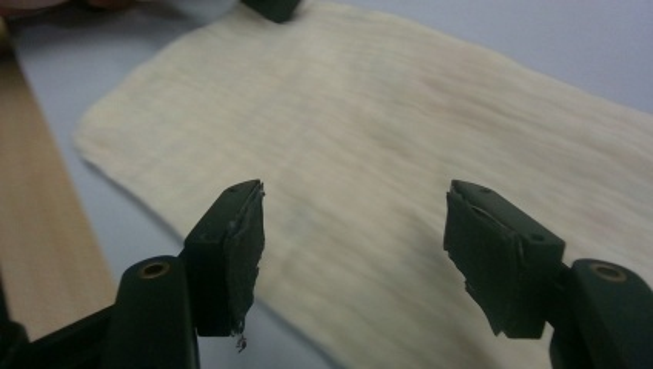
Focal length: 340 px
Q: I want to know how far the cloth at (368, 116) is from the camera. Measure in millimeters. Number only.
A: 160
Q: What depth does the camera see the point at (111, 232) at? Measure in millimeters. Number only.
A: 144
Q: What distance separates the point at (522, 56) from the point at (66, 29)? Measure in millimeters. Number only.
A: 272
